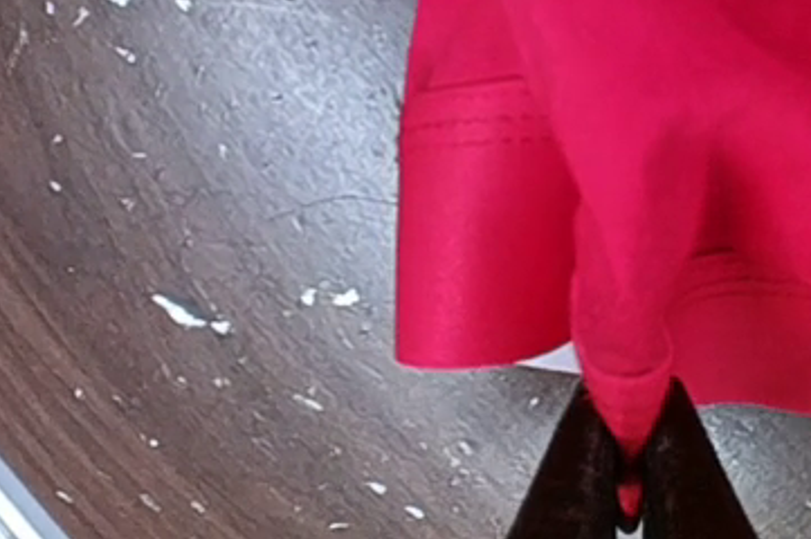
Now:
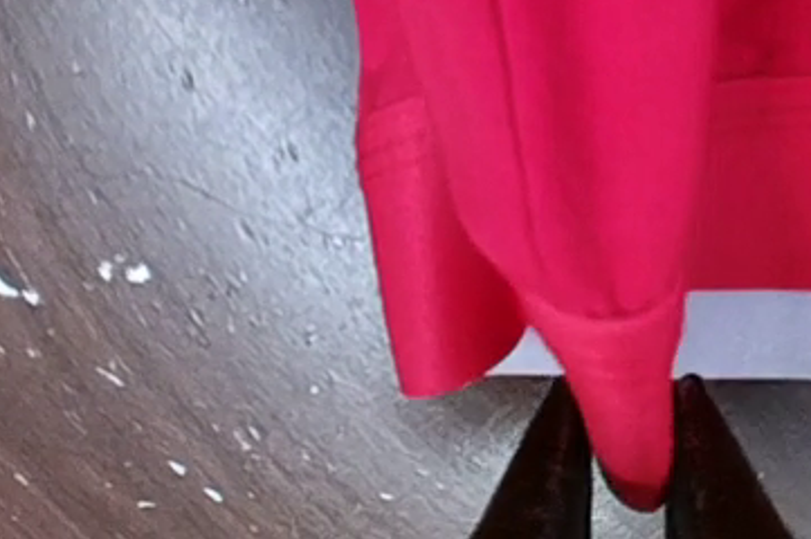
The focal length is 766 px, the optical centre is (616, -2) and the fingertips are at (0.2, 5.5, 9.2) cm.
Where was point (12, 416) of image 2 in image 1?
[192, 445]
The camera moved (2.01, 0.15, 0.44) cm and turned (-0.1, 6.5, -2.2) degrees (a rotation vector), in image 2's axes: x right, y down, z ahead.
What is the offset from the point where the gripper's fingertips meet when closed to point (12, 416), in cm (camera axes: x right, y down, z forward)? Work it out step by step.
In image 1: (192, 445)
Lens distortion: too large to triangulate
Depth by eye ≈ 10.2 cm
Right of the camera ≈ -12.0 cm
Down from the camera ≈ 8.3 cm
Offset = (right, down, depth) - fingertips = (-12.0, 8.3, 10.2) - (0.2, 5.5, 9.2) = (-12.2, 2.8, 1.0) cm
If I closed now, would that point be between the fingertips? no
